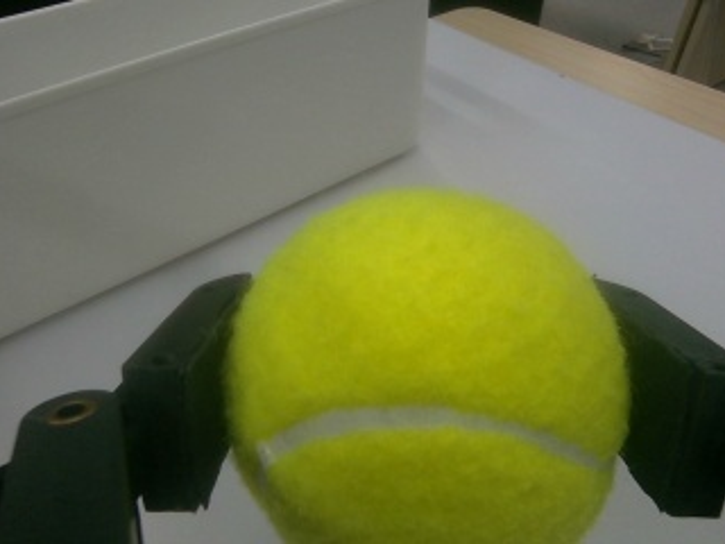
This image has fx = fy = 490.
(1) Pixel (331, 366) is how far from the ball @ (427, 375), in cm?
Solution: The distance is about 1.3 centimeters.
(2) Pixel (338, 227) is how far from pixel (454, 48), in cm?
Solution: The distance is about 36.9 centimeters.
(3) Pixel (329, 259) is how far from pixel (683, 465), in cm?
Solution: The distance is about 5.8 centimeters.
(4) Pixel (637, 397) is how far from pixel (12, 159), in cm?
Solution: The distance is about 19.8 centimeters.
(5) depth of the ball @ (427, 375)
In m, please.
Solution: About 0.063 meters.
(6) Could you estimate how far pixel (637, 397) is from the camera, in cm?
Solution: Pixel (637, 397) sits about 7.9 centimeters away.
